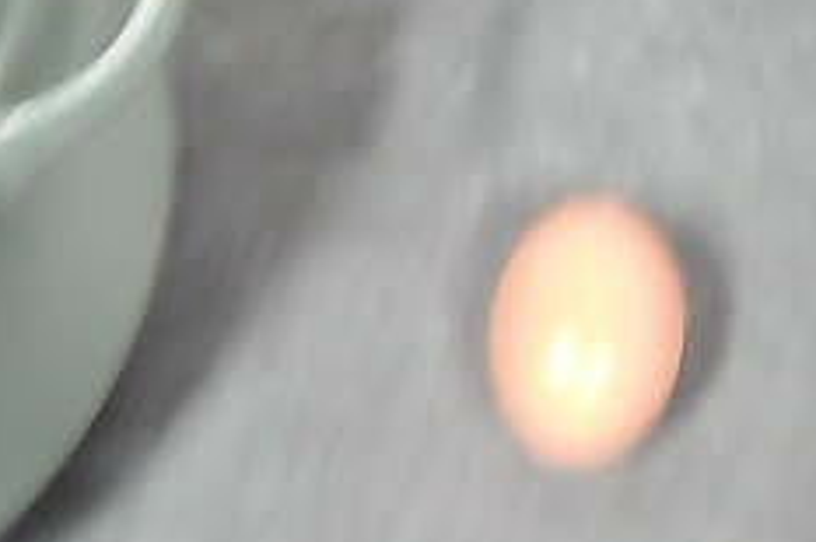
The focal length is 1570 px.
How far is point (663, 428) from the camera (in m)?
0.359
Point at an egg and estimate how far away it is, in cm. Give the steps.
Position in the image: (590, 291)
Endpoints: (588, 197), (588, 466)
Size in pixels = 466 - 197 = 269 px
Actual size ~ 6.0 cm
Depth = focal length * actual size / size in pixels = 1570 * 6.0 / 269 = 35.0 cm
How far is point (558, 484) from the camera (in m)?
0.359
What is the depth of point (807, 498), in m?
0.345
